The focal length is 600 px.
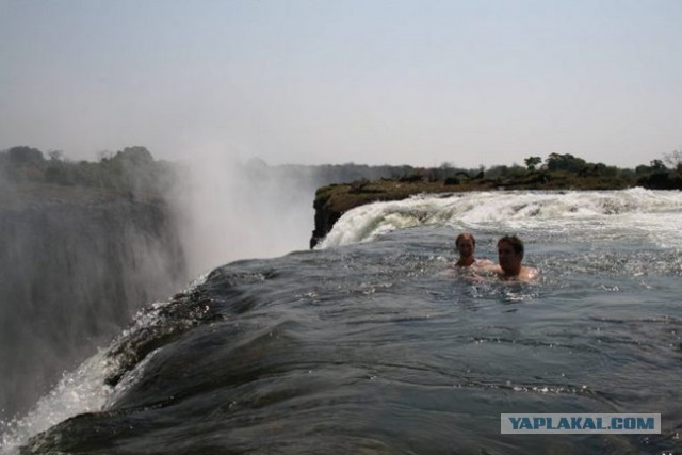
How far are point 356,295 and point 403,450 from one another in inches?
187

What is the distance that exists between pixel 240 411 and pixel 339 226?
686 inches

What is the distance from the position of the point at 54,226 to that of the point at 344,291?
4599 cm

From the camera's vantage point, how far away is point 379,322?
6.34 metres

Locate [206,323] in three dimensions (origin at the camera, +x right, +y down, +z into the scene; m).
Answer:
(-1.60, 1.14, 7.12)

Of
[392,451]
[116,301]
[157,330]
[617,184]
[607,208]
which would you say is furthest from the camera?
[116,301]

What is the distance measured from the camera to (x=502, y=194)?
22.9 metres

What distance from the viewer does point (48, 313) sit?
95.0 ft

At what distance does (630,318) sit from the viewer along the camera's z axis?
6238mm

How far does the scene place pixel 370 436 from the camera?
339 centimetres

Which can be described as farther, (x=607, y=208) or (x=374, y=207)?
(x=374, y=207)

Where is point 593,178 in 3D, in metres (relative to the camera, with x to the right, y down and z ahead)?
(12.51, -2.43, 29.70)

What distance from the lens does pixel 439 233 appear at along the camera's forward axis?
15336 mm

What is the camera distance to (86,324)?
1160 inches

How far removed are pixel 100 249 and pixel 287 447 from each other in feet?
150

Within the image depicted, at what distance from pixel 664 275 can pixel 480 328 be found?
436cm

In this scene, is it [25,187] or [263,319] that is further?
[25,187]

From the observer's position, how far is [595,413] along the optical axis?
3682mm

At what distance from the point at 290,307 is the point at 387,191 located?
72.4ft

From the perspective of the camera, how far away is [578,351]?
5.10m

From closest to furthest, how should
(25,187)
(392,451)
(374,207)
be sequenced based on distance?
(392,451), (374,207), (25,187)

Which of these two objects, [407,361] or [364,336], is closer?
[407,361]

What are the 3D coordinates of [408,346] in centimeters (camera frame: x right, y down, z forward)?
(60, 106, 533)
